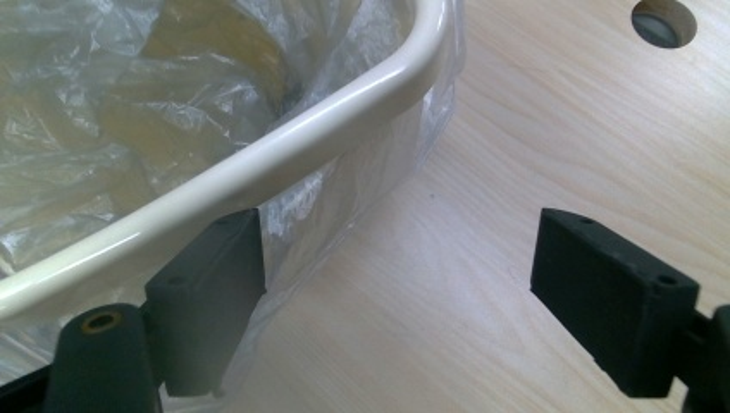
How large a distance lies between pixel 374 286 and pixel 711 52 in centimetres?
31.8

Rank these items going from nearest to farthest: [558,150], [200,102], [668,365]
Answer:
[668,365], [200,102], [558,150]

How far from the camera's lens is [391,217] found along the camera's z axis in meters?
0.26

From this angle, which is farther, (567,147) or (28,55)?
(567,147)

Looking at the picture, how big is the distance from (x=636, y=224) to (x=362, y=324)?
0.20 metres

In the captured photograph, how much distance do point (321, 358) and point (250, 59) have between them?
187mm

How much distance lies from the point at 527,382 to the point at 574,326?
17.4 centimetres

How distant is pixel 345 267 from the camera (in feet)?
0.82

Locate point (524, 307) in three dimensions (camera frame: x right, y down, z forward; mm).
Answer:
(103, 66, 241)

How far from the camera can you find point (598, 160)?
0.27 meters

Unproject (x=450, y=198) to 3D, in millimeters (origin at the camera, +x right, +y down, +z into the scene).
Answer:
(60, -5, 262)

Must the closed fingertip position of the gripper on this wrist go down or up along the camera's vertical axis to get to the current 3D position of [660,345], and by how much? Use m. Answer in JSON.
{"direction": "down", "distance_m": 0.018}

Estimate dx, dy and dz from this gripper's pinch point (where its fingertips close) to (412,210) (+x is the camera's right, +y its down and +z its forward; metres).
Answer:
(0.024, -0.003, 0.148)

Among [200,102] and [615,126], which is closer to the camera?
[200,102]

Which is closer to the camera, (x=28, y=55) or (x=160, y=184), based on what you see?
(x=28, y=55)

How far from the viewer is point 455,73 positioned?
0.930ft

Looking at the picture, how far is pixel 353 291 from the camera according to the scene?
24.5 centimetres

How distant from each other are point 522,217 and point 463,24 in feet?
0.53

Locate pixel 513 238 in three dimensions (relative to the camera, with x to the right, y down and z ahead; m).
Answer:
(0.102, 0.022, 0.254)

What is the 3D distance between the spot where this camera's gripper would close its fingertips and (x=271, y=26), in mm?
129

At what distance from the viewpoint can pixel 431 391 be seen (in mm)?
229

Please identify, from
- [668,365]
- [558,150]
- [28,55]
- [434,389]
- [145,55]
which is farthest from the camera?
[558,150]

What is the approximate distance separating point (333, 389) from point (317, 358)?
0.067ft

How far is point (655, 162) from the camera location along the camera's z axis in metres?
0.27

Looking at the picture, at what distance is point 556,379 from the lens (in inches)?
9.03

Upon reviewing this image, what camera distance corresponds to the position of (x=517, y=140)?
0.27m

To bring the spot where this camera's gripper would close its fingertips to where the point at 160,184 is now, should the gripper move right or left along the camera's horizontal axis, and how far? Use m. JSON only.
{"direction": "left", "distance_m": 0.110}
